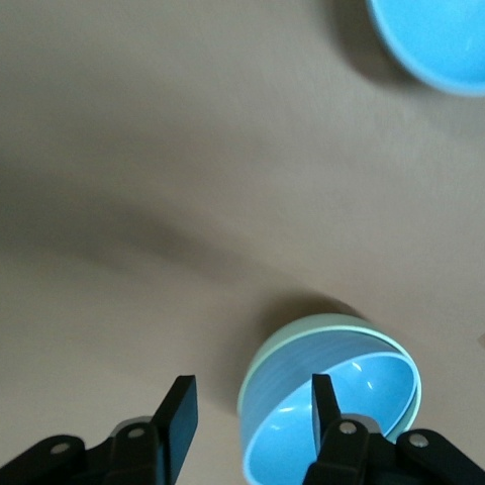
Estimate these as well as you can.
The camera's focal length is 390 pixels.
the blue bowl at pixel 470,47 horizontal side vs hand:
right
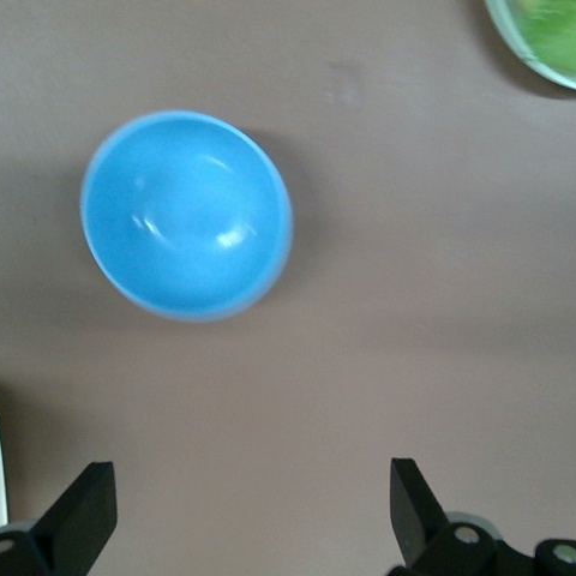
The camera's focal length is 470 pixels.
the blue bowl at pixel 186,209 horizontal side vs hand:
left
